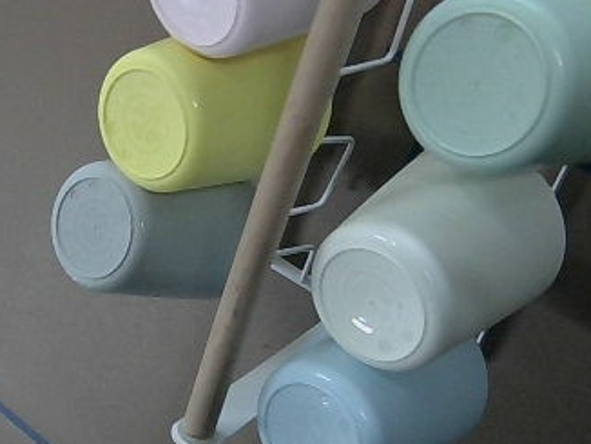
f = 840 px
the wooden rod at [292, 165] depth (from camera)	29 cm
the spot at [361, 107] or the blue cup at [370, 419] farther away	the spot at [361, 107]
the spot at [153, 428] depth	60 cm
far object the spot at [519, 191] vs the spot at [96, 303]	the spot at [96, 303]
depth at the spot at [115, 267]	36 cm
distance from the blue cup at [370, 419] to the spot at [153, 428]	32 cm
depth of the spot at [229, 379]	33 cm
